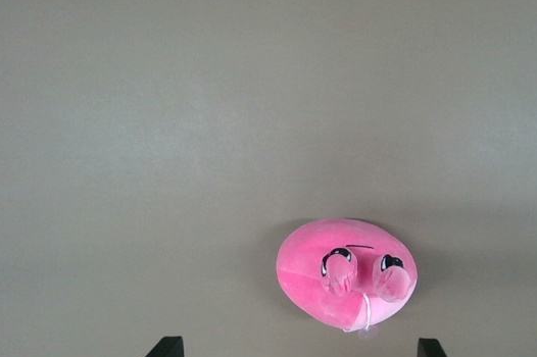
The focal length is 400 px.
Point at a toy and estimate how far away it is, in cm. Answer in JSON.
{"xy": [346, 271], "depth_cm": 44.4}
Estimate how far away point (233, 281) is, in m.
0.614
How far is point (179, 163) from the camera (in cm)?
59.1
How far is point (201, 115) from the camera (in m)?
0.585
